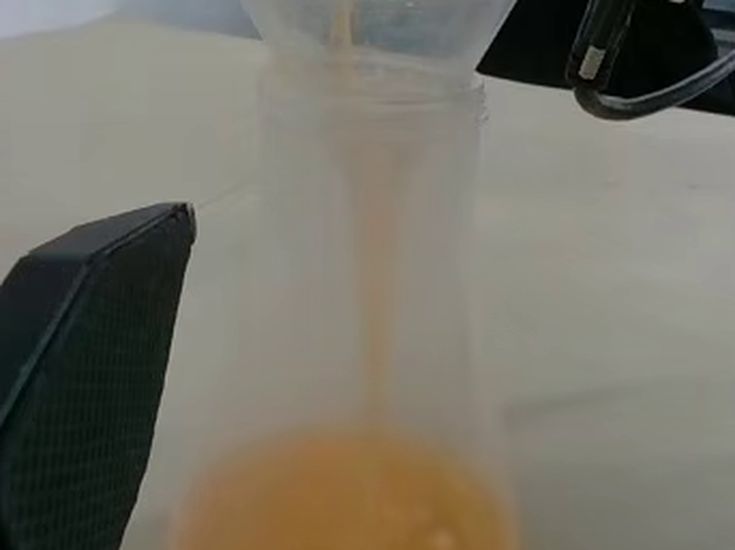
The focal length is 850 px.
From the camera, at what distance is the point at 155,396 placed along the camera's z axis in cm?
9.0

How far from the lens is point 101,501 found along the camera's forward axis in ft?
0.249

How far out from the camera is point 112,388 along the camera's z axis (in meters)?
0.078

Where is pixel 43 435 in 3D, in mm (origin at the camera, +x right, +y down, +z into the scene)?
(-24, 12, 66)

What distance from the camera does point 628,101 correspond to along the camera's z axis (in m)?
0.214

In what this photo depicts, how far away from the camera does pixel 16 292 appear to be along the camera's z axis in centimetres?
7.2

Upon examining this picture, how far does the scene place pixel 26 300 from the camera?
71 millimetres

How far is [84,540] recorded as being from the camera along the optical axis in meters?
0.073

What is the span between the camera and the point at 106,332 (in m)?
0.076

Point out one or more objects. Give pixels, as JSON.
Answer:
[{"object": "funnel", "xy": [384, 11]}, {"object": "bottle", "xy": [358, 375]}]
